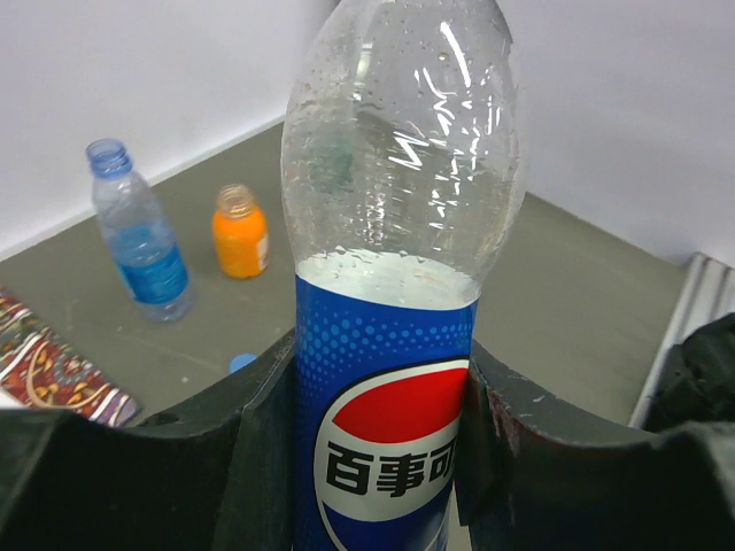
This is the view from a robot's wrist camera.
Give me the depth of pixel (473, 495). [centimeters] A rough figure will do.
10 cm
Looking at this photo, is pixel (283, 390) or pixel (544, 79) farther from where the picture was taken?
Pixel (544, 79)
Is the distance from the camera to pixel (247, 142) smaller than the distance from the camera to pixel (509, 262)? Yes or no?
No
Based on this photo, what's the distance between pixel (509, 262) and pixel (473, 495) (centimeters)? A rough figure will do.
58 cm
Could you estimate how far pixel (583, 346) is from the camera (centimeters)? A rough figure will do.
56 cm
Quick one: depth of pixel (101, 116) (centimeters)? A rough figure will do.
60 cm
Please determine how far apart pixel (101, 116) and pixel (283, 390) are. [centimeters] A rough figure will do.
65 cm
